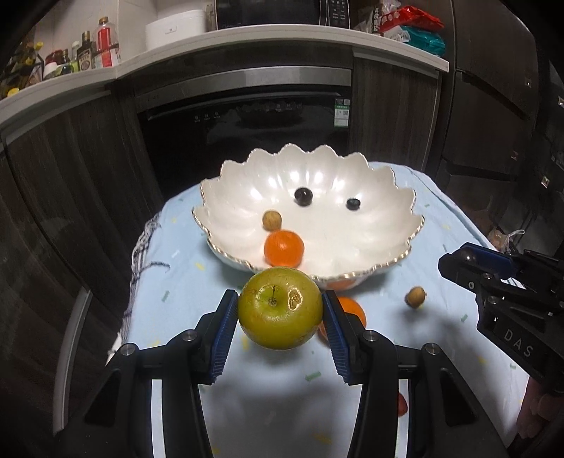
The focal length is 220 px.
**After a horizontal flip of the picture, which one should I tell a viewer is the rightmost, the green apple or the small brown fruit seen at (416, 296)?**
The green apple

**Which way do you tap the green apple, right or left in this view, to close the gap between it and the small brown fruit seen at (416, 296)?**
Right

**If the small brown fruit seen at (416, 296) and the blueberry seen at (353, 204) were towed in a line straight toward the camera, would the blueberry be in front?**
No

